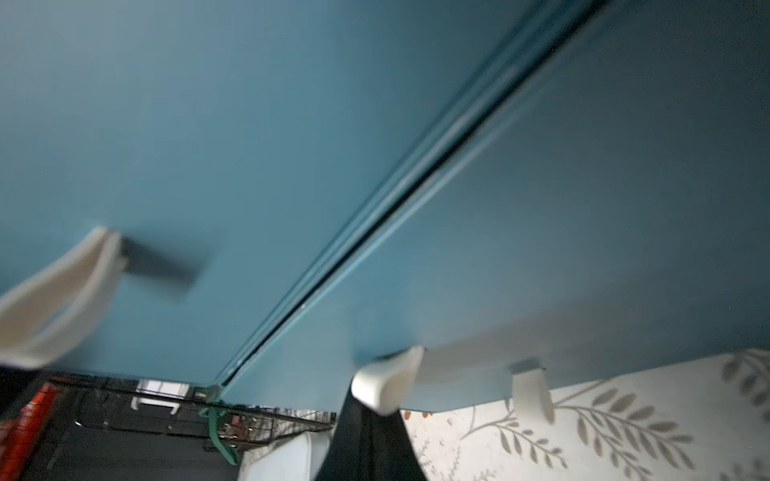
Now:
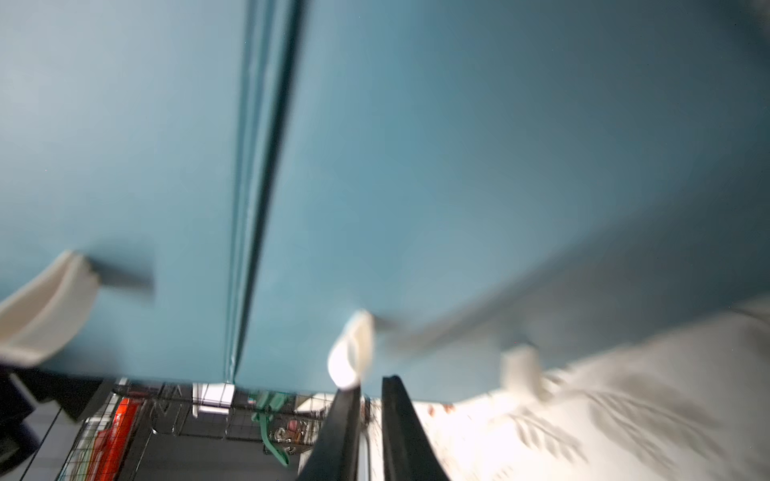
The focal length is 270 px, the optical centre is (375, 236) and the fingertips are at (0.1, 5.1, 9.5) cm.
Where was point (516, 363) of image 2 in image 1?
[524, 382]
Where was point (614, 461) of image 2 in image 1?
[593, 468]
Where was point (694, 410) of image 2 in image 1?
[672, 428]
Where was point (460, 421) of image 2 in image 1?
[438, 426]
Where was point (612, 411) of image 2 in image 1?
[596, 425]
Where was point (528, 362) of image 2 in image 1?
[538, 382]
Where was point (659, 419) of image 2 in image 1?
[639, 434]
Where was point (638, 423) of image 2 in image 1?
[619, 436]
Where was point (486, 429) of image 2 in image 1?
[468, 436]
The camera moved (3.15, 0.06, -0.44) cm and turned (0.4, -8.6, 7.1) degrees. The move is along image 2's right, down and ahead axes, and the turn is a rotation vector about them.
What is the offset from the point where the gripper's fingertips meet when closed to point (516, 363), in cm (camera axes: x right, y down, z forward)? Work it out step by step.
Same point in image 1: (524, 382)
Lens distortion: small
Corrected for the turn = (524, 382) rotated by (-0.4, 8.6, -7.1) degrees = (603, 376)
Parallax in x = 603 - 516 = 87 px
Pixels from centre = 603 - 375 = 228 px
Depth = (focal length * move right - pixels from centre * move ahead) / parallax = (270 * 3.15 - 228 * (-0.44)) / 87 = (850.5 - (-100.32)) / 87 = 950.82 / 87 = 10.9 cm
Right of the camera ≈ 5.7 cm
Down from the camera ≈ 4.8 cm
Offset = (right, down, depth) - fingertips = (5.7, 4.8, 10.9) - (0.1, 5.1, 9.5) = (5.6, -0.3, 1.4) cm
Would the fingertips close on that exact spot? no
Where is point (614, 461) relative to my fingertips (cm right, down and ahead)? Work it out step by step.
Same point in image 1: (593, 468)
Lens distortion: small
Corrected for the turn = (593, 468) rotated by (-0.4, 8.6, -7.1) degrees = (706, 473)
Parallax in x = 706 - 614 = 92 px
Pixels from centre = 706 - 375 = 331 px
Depth = (focal length * move right - pixels from centre * move ahead) / parallax = (270 * 3.15 - 331 * (-0.44)) / 92 = (850.5 - (-145.64)) / 92 = 996.14 / 92 = 10.8 cm
Right of the camera ≈ 9.6 cm
Down from the camera ≈ 8.4 cm
Offset = (right, down, depth) - fingertips = (9.6, 8.4, 10.8) - (0.1, 5.1, 9.5) = (9.5, 3.3, 1.3) cm
Would the fingertips close on that exact spot? no
